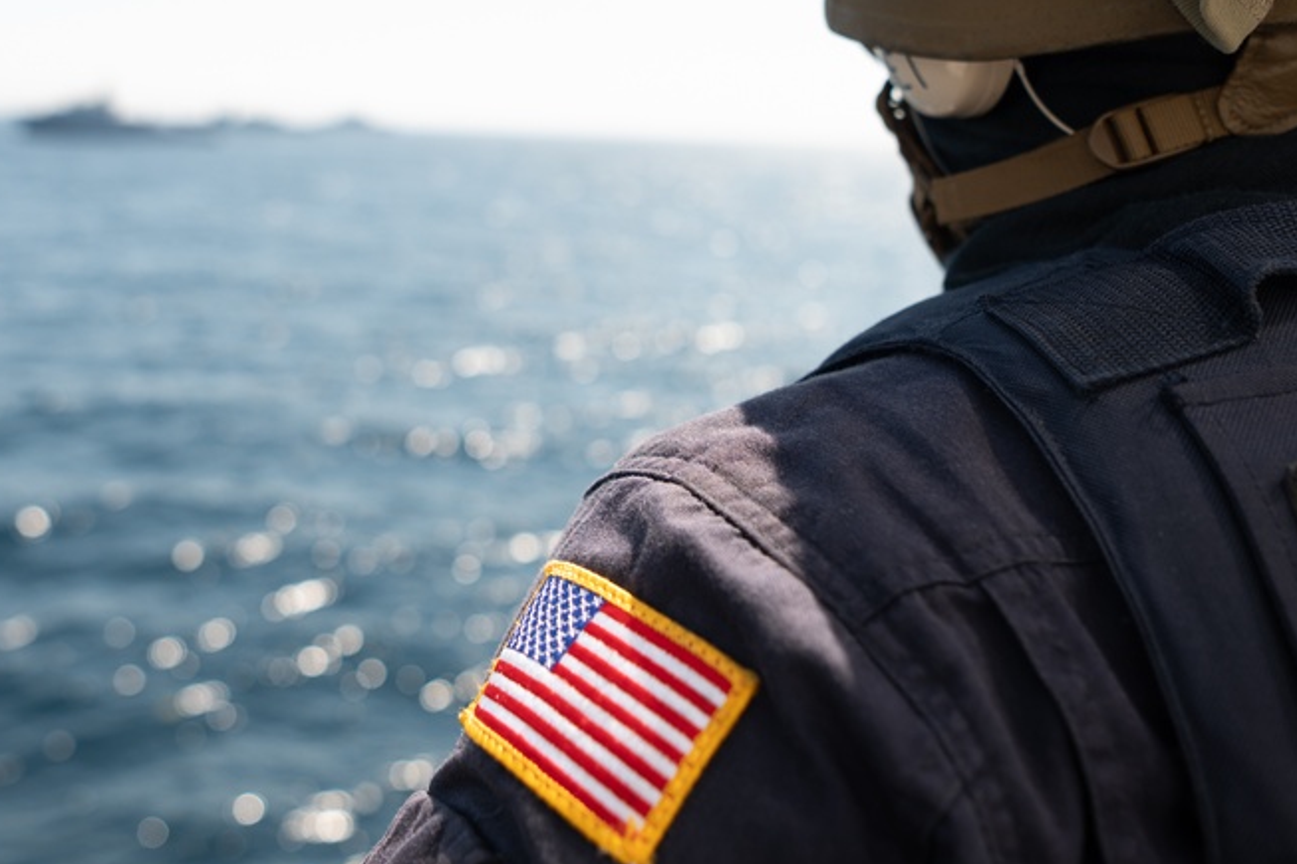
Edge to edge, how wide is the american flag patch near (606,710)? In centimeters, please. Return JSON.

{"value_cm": 7.4}

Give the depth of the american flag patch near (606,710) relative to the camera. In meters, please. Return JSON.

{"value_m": 0.498}

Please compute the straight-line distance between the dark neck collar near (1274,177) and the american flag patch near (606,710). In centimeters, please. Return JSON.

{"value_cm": 30.5}

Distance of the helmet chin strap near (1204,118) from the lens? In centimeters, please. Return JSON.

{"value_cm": 63.9}

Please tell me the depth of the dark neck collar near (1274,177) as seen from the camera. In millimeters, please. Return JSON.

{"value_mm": 626}

